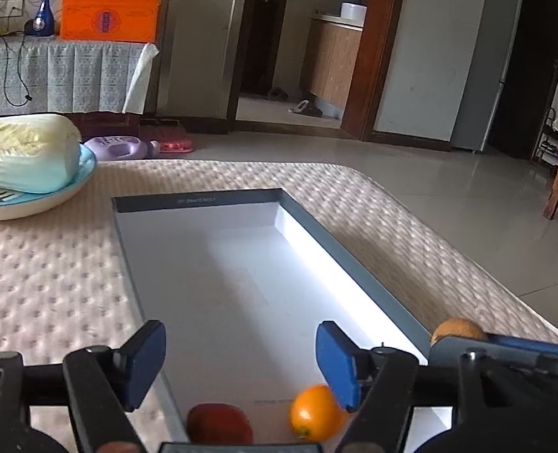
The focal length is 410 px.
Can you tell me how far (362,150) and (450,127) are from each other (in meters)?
0.952

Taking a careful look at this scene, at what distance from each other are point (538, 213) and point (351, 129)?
1.405m

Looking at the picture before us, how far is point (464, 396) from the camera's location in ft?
0.246

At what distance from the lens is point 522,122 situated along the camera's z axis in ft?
11.283

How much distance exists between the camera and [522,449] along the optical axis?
0.054m

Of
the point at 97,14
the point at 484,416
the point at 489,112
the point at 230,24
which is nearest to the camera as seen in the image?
the point at 484,416

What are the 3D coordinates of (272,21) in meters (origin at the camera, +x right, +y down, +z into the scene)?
(-0.023, -1.721, 3.189)

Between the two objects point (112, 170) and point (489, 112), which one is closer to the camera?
point (112, 170)

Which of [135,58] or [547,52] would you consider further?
[547,52]

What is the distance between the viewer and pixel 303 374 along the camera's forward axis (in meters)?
0.260

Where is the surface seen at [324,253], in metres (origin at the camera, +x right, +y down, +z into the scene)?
(0.040, 0.023, 0.357)

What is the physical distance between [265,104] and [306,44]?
2.733ft

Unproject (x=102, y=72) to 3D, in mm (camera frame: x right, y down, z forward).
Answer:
(-697, -628, 1478)

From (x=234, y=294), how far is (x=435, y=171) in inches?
99.05

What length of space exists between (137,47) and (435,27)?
2007 millimetres

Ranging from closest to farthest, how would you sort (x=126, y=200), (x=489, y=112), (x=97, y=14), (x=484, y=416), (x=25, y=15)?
(x=484, y=416)
(x=126, y=200)
(x=97, y=14)
(x=25, y=15)
(x=489, y=112)

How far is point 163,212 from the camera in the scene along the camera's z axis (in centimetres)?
36.8

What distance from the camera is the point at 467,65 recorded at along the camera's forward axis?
2.713 metres

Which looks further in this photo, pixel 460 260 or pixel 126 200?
pixel 460 260

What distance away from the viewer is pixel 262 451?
0.058 meters

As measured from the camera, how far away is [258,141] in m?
2.320

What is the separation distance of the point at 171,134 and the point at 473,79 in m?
2.347

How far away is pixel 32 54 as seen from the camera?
4.317 feet
